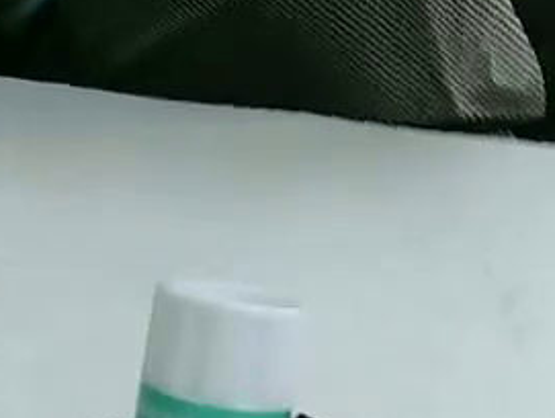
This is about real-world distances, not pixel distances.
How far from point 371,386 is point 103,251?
4.57 inches

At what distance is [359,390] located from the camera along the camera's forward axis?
0.303m

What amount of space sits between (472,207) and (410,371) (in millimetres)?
104

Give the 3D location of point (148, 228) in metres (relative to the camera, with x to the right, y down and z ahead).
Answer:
(-0.051, 0.008, 0.364)

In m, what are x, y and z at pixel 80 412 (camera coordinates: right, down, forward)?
(-0.062, 0.064, 0.283)

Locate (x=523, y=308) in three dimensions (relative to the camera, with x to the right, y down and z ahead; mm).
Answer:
(91, 37, 346)

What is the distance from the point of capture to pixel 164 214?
0.372m

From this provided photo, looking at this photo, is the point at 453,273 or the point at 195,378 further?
the point at 453,273

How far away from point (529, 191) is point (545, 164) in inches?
0.90

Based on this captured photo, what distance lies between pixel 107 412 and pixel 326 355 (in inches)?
3.08

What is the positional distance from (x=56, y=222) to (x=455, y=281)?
15.7 cm

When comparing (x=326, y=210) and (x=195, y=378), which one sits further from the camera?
(x=326, y=210)

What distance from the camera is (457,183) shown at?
40.6 centimetres

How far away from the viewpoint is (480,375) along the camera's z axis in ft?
1.030

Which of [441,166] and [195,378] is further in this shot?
[441,166]

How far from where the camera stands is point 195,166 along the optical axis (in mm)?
401

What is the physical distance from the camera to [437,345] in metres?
0.324

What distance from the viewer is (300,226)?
373mm

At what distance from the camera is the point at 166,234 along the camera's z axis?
1.185 ft

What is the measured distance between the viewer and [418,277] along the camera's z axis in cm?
35.4
